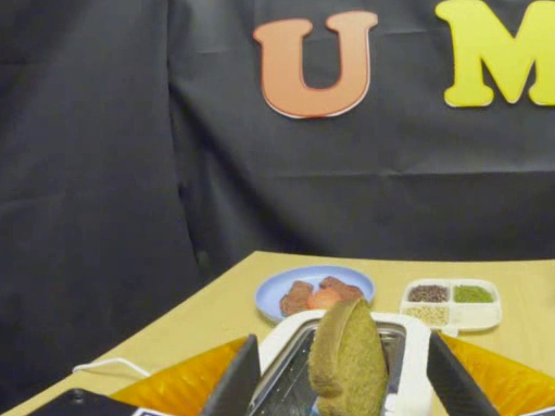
the spot at pixel 534,155 depth ... 65 centimetres
distance between the spot at pixel 188,327 and the spot at pixel 521,87 ... 92 centimetres
depth at the spot at pixel 188,327 ... 57 centimetres
nearest pick (the spot at pixel 405,139, the spot at pixel 197,309) ... the spot at pixel 197,309
the spot at pixel 104,3 camera range ... 65 centimetres
measured depth of the spot at pixel 470,1 ... 60 centimetres
distance from camera to the spot at pixel 521,87 ... 62 centimetres
